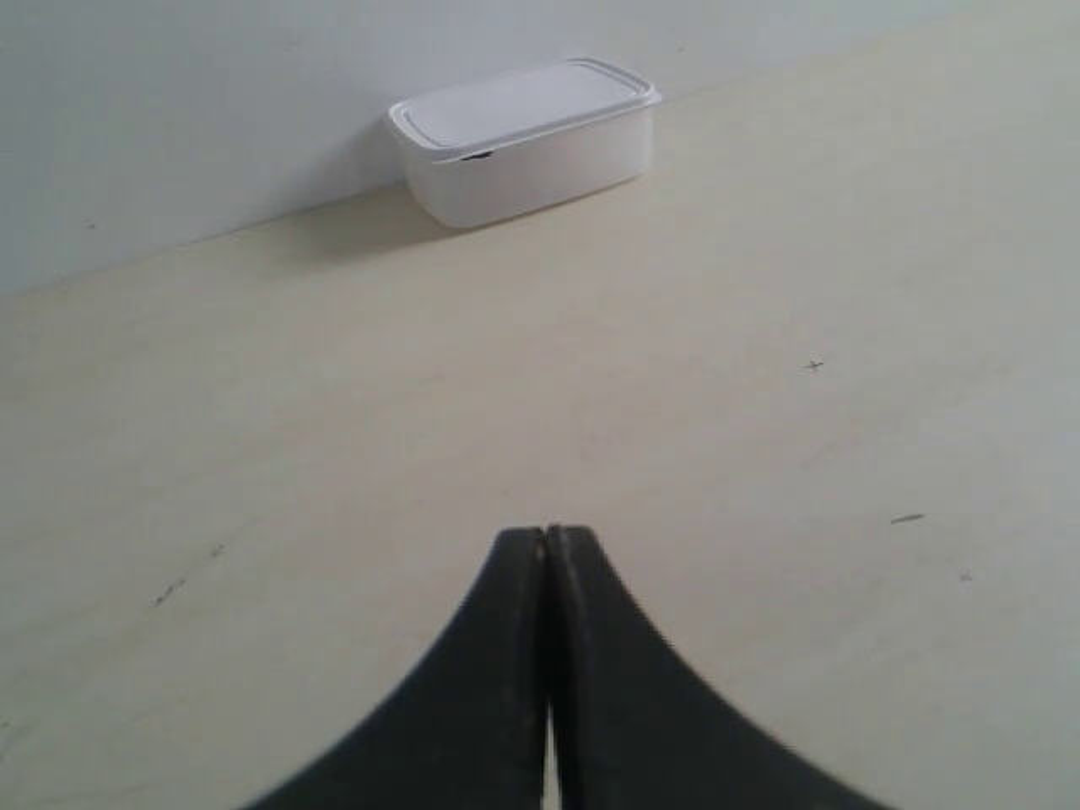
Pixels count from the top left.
distance from camera to the white container at pixel (525, 140)? Round it. -> 56 centimetres
Looking at this picture, how long is the white container at pixel (525, 140)? Round it. -> 19 centimetres
